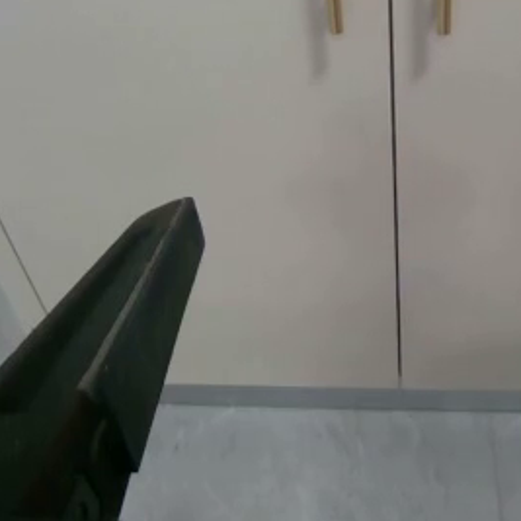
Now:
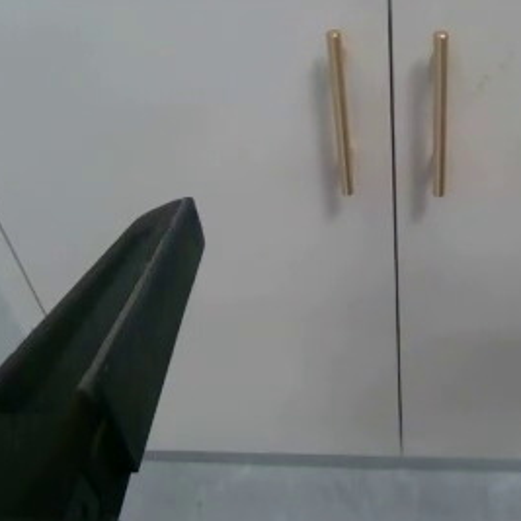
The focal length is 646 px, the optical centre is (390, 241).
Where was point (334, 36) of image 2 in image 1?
out of view
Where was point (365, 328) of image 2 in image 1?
[359, 224]
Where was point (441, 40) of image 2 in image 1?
out of view
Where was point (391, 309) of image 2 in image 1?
[388, 198]
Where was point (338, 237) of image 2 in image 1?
[327, 101]
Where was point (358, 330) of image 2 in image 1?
[350, 227]
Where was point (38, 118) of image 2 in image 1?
out of view
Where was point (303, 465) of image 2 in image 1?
[292, 407]
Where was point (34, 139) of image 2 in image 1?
out of view
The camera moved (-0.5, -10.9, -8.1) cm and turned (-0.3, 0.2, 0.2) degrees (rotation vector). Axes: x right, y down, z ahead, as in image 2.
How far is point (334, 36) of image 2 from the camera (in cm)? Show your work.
Match in image 1: out of view, so can't triangulate
Estimated depth: about 43.9 cm
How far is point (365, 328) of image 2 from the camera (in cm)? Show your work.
Match in image 1: (359, 224)
Lens distortion: small
Without the rotation = (359, 224) rotated by (0.3, -0.2, -0.2) degrees = (357, 221)
Shift in y = 221 - 328 = -107 px
Pixels from centre = 221 - 241 = -20 px
Depth = (focal length * move down - pixels from centre * move ahead) / shift = (646 * (-10.9) - (-20) * (-8.1)) / (-107) = (-7041.4 - 162) / (-107) = -7203.4 / (-107) = 67.3 cm
